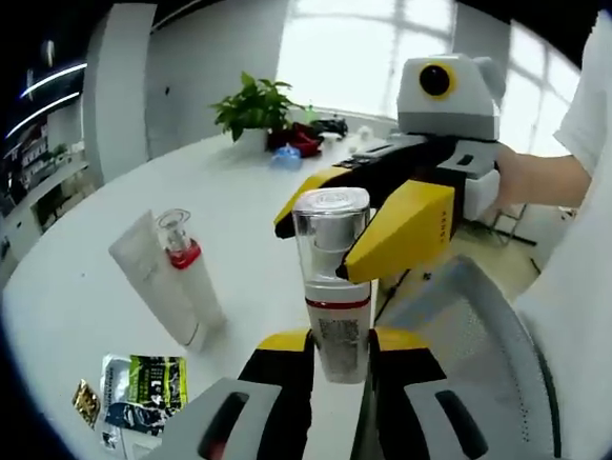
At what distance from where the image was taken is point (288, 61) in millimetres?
1780

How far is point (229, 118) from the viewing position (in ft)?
2.68

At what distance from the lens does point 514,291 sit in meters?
1.20

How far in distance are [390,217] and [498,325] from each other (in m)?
0.18

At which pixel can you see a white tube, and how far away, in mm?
(151,280), 162 mm

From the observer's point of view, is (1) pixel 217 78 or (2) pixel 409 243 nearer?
(2) pixel 409 243

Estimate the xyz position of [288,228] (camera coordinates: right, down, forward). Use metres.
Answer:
(-0.007, 0.000, 0.095)

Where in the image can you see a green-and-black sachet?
[141,391]

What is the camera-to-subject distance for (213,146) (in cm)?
110.5

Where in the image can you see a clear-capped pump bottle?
(334, 280)

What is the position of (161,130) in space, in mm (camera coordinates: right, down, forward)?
(-2078, -1378, 2408)

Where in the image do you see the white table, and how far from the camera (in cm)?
[240,201], 57.4 cm

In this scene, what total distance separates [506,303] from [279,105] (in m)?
0.99

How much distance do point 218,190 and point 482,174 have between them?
66.5cm

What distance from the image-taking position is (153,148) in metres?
2.57

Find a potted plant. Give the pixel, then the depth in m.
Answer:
(255,106), 0.824 m

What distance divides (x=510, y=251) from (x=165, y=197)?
285.8 centimetres

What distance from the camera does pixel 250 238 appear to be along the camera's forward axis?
0.45m

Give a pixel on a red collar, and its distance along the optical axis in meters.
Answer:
(187, 255), 0.207 meters

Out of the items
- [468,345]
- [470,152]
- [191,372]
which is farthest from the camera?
[191,372]

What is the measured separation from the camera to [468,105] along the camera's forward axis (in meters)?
0.10

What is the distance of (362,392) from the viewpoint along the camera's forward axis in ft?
0.67

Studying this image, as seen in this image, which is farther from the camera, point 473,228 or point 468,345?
point 473,228
